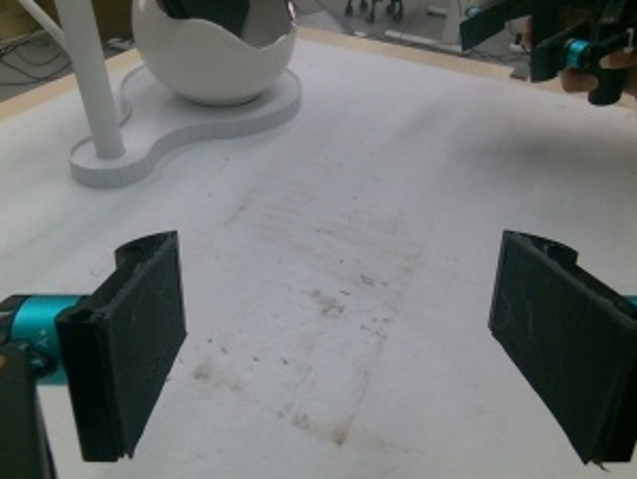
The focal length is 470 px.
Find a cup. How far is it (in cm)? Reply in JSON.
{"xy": [212, 50], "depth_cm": 34.4}
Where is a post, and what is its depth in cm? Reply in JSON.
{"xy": [92, 82], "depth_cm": 30.0}
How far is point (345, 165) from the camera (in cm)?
36.5
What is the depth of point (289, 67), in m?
0.52
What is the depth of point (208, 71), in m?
0.36
